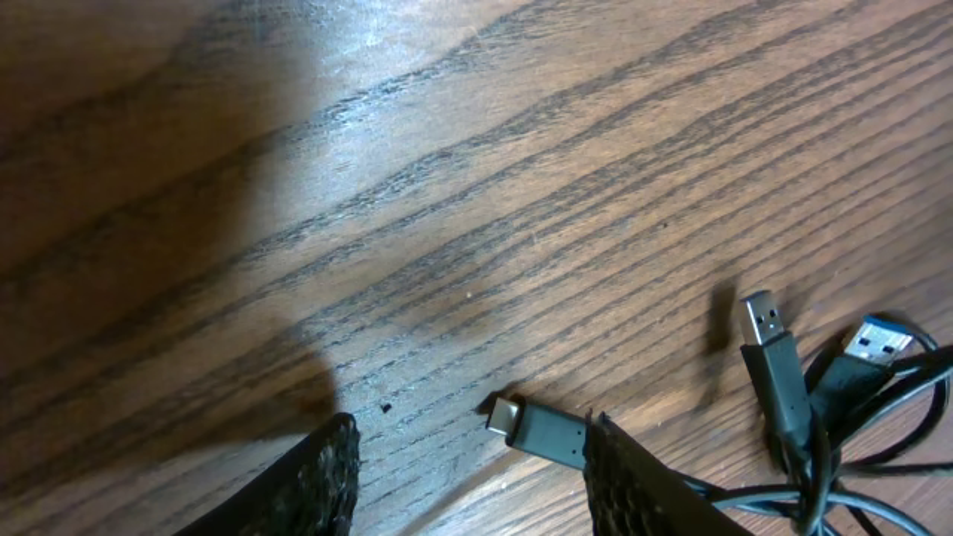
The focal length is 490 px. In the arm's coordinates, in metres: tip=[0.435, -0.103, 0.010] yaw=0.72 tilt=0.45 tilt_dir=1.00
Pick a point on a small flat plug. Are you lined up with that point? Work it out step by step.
Small flat plug: pixel (538, 434)
Where the gripper would land: (442, 394)
Gap right in the picture ≈ 0.024 m
Gap up in the picture ≈ -0.016 m
Picture right, in the arm's axes = (cos(yaw), sin(yaw)) = (cos(0.72), sin(0.72)) = (0.752, 0.659)
Picture up, in the arm's axes = (-sin(yaw), cos(yaw)) = (-0.659, 0.752)
Move = gap right × picture right + gap up × picture up = 0.024 × (0.752, 0.659) + (-0.016) × (-0.659, 0.752) = (0.029, 0.004) m
Target = tip + move = (0.435, -0.103) + (0.029, 0.004) = (0.464, -0.099) m
Distance to move = √(0.029² + 0.004²) = 0.029 m
Lined up (within 0.02 m)? 0.029 ≥ 0.02, so no
